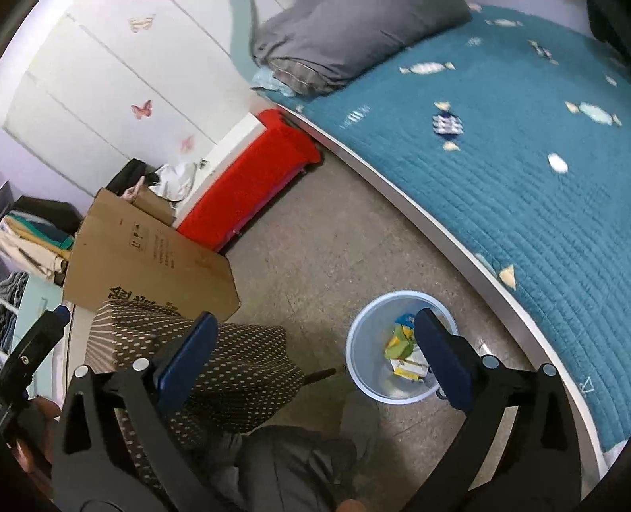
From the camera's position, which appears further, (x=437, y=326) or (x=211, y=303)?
(x=211, y=303)

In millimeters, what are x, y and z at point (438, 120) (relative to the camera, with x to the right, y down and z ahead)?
(265, -287, 419)

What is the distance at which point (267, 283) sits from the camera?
3.680 feet

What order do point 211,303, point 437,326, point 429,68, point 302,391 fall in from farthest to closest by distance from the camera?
point 211,303 > point 302,391 > point 429,68 > point 437,326

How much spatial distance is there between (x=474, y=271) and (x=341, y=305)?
574 millimetres

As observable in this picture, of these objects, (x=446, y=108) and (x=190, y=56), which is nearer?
(x=446, y=108)

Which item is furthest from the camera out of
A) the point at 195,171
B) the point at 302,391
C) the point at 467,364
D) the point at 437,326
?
the point at 195,171

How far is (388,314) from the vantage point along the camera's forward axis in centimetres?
59.8

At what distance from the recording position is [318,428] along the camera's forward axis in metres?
0.71

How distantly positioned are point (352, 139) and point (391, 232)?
1.395 ft

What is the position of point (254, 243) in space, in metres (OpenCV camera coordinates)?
(-0.324, -0.066, 1.285)

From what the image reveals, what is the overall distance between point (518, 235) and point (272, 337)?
49.2 cm

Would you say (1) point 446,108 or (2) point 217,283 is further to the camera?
(2) point 217,283

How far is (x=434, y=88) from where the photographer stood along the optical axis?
459 mm

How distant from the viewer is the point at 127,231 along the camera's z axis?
0.78 meters

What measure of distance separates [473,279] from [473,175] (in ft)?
0.61

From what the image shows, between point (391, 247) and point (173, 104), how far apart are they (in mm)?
1292

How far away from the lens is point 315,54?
1.843 feet

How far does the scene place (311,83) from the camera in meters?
0.63

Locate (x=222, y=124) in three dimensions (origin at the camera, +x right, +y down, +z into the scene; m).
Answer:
(-0.527, -0.737, 1.167)

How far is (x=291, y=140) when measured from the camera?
3.475 ft

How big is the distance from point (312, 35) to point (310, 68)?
0.434 ft

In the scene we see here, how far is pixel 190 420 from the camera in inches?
9.34
